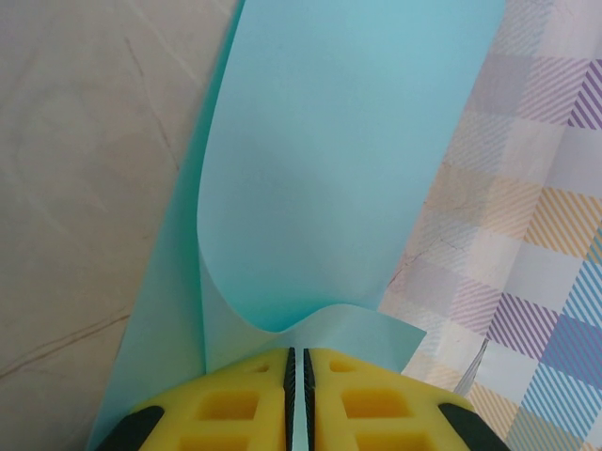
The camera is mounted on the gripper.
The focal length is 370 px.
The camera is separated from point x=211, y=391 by 3 in.
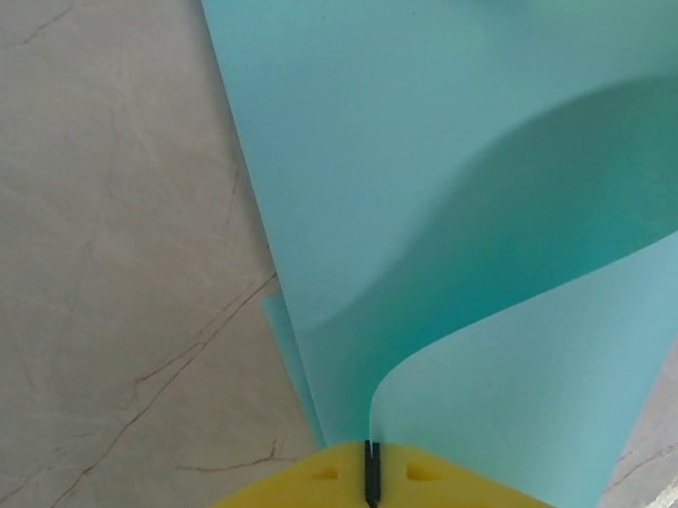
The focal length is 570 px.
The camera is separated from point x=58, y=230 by 4 in.
